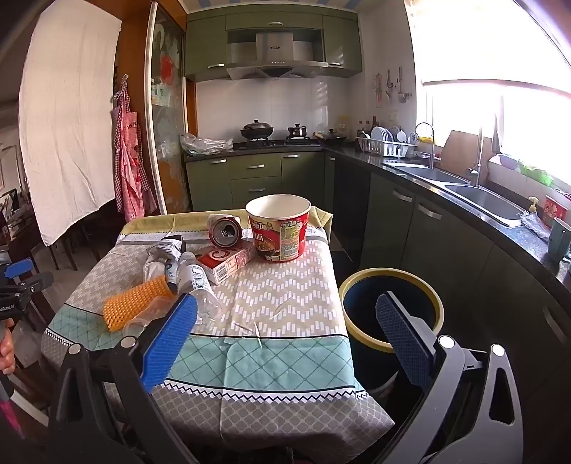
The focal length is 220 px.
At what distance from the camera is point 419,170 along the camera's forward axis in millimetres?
1023

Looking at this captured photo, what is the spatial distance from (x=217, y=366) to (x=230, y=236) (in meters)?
0.251

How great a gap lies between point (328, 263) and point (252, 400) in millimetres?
312

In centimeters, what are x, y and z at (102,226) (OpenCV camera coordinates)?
(-160.4, -7.7, 145.9)

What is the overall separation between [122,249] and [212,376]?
0.494 metres

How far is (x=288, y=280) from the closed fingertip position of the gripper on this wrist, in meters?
0.277

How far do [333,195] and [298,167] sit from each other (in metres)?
0.432

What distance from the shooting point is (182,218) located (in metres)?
0.636

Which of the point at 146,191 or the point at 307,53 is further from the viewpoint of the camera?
the point at 307,53

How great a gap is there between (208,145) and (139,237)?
4.851 ft

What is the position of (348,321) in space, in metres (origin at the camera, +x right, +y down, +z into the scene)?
(0.115, 0.150, 0.355)

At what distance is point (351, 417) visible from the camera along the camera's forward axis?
17.3cm

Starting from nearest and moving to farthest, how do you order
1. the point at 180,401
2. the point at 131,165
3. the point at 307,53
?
the point at 180,401
the point at 131,165
the point at 307,53

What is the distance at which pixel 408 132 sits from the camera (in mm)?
1374

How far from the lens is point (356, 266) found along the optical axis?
144.9 cm

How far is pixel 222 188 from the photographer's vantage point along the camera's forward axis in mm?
1958

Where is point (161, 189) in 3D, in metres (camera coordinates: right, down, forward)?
(-0.848, -0.318, 1.340)

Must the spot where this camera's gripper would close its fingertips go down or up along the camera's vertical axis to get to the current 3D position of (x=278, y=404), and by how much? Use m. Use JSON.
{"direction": "down", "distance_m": 0.156}

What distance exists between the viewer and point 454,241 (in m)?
0.547

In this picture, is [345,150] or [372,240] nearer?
[372,240]

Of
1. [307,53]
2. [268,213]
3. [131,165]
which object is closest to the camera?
[268,213]

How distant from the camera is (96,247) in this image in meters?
1.534

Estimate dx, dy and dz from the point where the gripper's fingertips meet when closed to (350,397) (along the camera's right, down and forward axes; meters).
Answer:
(0.077, 0.152, 0.067)

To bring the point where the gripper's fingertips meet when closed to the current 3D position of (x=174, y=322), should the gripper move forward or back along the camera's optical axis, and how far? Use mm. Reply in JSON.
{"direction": "back", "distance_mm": 48}

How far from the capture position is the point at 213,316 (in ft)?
1.045

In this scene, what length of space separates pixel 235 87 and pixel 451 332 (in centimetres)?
265.0

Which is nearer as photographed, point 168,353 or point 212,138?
point 168,353
